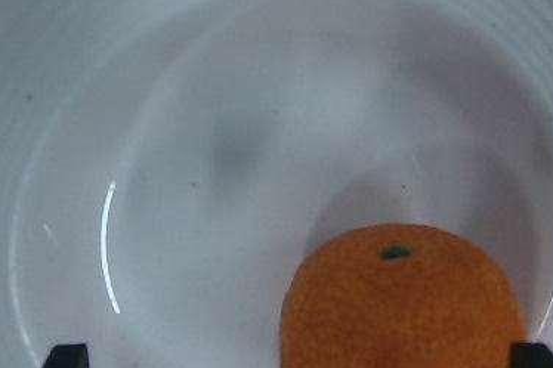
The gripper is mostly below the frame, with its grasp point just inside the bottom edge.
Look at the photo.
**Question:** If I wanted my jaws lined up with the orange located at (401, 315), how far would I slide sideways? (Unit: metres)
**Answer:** 0.029 m right

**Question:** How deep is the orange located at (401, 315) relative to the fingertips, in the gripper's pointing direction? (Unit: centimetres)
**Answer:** 1.6 cm

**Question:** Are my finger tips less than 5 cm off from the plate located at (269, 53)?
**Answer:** no

